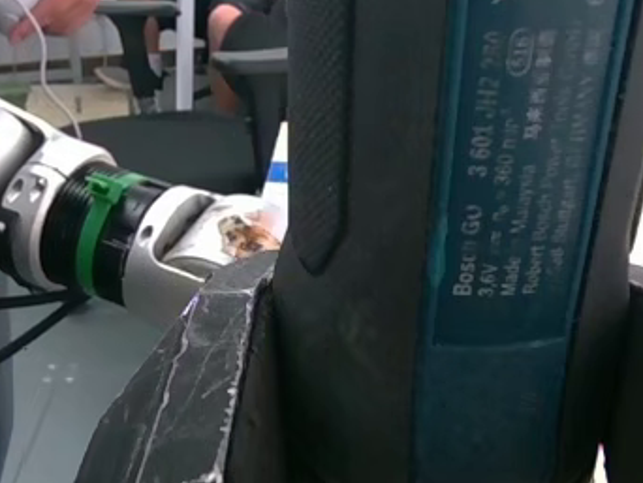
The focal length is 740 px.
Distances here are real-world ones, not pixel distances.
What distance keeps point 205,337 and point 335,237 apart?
0.051ft

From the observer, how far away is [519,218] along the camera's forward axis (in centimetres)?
6.3

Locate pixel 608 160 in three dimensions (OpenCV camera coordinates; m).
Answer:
(0.025, -0.007, 0.062)

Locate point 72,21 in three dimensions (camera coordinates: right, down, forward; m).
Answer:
(-0.236, -0.210, 0.717)

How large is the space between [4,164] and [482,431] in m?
0.295

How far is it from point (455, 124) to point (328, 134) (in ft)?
0.038

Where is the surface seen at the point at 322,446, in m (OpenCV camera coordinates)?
(0.000, 0.021, 0.079)

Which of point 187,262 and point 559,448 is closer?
point 559,448

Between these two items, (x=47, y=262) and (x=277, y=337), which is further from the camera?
(x=47, y=262)

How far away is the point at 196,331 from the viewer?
7.2 cm

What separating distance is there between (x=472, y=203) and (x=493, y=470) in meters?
0.030

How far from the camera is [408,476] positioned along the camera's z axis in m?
0.076

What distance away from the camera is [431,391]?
7.0 centimetres

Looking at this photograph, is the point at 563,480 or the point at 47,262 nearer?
the point at 563,480

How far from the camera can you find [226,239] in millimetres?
301

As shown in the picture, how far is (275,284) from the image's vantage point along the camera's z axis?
0.258 ft

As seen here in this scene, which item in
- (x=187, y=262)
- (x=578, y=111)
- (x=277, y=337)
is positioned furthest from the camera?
(x=187, y=262)

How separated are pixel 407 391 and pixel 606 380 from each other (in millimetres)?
23

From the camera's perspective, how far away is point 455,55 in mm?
57

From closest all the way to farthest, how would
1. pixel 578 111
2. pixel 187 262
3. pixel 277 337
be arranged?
pixel 578 111, pixel 277 337, pixel 187 262

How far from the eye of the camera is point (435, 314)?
0.066 meters

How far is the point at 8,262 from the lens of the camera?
0.325 meters

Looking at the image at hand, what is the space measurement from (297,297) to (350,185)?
15mm
